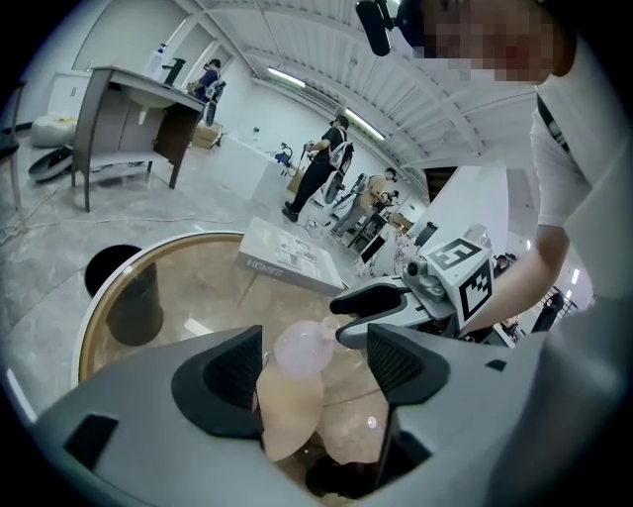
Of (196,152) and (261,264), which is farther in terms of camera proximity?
(196,152)

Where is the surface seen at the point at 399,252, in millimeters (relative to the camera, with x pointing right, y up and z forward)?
(1111, 28, 1854)

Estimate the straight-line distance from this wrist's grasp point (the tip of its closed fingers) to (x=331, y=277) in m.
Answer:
0.290

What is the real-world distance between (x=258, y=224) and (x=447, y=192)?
3242 mm

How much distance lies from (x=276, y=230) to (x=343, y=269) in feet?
5.123

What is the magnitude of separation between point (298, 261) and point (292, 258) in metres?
0.016

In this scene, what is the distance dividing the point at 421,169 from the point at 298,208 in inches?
148.92

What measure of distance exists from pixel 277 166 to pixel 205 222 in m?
1.388

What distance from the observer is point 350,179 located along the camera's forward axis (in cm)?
430.5

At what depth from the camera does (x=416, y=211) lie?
4.562m

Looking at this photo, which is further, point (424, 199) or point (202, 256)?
point (424, 199)

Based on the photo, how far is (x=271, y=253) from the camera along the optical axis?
315mm

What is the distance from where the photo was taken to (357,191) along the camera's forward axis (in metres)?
2.471

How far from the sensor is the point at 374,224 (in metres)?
2.967

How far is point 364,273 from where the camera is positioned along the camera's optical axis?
2.028m

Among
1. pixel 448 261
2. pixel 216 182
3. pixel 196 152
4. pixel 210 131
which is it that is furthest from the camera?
pixel 210 131

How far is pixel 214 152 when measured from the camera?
2.867 meters

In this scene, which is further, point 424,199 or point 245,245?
point 424,199

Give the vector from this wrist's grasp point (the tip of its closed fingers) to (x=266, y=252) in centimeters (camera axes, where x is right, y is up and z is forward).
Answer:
(-11.4, 5.8, 20.0)

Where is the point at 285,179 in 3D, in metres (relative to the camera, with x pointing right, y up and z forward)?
(-0.567, 1.363, 2.536)

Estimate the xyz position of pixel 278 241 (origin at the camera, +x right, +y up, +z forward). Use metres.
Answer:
(-0.097, 0.033, 0.374)

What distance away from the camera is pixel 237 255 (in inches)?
10.42

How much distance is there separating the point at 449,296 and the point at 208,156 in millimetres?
3747

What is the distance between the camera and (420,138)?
2.515 meters

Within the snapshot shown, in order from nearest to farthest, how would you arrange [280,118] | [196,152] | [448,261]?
[448,261] → [196,152] → [280,118]

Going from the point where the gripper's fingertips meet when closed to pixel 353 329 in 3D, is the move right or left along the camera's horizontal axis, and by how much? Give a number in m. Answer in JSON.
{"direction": "right", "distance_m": 0.030}
